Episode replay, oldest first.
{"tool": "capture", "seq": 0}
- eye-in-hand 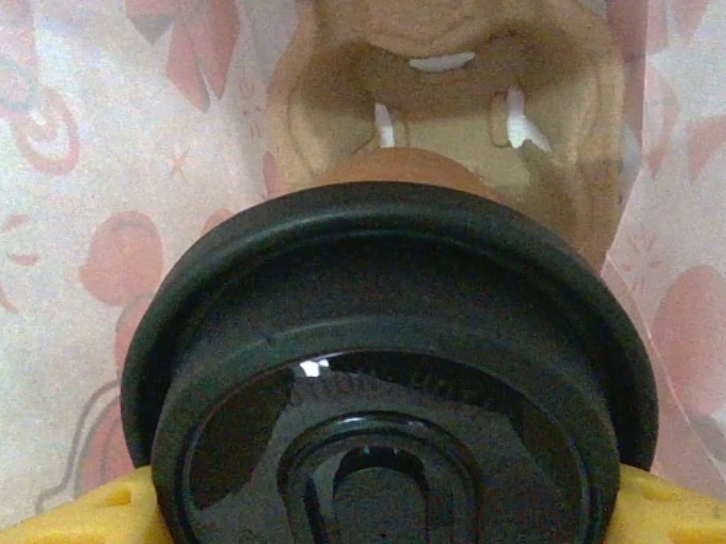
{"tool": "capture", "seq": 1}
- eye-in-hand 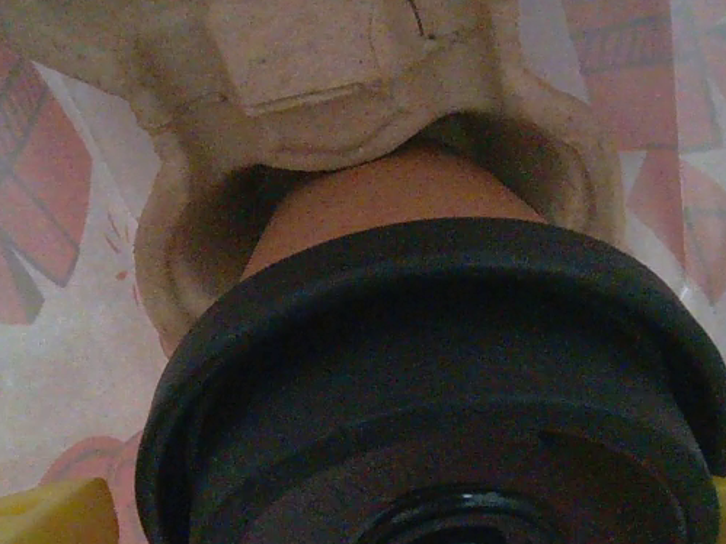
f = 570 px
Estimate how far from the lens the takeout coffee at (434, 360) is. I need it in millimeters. 64 millimeters
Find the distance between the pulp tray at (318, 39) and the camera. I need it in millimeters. 99 millimeters
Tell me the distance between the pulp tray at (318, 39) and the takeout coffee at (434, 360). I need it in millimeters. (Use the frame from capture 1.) 63 millimeters
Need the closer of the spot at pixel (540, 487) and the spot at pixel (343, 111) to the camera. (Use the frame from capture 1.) the spot at pixel (540, 487)
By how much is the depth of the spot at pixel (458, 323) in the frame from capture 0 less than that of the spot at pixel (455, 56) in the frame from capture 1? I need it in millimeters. 36 millimeters
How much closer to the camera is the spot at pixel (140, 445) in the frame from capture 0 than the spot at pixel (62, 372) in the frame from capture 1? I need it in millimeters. 106 millimeters
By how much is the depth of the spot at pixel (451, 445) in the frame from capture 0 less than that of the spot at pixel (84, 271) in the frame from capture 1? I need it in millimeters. 105 millimeters
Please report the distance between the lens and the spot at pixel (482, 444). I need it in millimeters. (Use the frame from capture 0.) 73 millimeters
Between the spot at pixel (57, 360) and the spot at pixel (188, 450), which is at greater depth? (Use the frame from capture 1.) the spot at pixel (57, 360)
